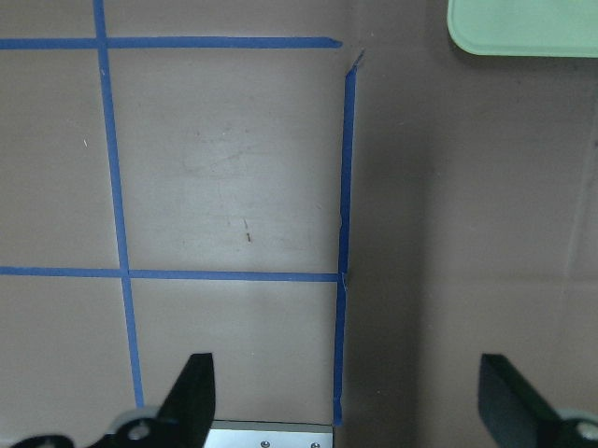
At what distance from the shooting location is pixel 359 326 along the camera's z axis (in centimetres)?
49.5

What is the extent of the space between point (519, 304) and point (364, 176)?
22.5 centimetres

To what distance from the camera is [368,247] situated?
46.9 cm

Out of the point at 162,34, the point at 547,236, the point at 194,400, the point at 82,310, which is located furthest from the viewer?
the point at 82,310

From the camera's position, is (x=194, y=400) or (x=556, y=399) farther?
(x=556, y=399)

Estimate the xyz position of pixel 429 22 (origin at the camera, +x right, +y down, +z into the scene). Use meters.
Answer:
(0.114, -0.187, 0.406)

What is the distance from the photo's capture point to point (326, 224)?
1.521 ft

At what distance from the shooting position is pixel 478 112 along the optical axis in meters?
0.427

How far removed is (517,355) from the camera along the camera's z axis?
0.499 meters

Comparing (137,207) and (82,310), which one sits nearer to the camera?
(137,207)

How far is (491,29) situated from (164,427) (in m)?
0.432

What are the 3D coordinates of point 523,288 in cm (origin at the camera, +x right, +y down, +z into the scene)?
(23.7, 7.1, 47.6)

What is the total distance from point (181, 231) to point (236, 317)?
0.384 ft

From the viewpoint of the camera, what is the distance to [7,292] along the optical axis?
500 millimetres

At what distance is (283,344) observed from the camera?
505 millimetres

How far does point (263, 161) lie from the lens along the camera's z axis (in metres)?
0.447

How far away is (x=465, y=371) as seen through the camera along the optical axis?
508mm

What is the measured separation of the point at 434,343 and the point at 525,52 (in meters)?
0.316

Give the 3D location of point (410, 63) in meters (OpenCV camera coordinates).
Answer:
(0.099, -0.153, 0.417)

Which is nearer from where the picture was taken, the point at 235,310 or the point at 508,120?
the point at 508,120

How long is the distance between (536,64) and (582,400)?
39.0 centimetres

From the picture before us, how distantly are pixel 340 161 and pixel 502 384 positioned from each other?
34.4cm

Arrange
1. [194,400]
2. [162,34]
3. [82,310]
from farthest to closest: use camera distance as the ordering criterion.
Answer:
[82,310] > [162,34] > [194,400]
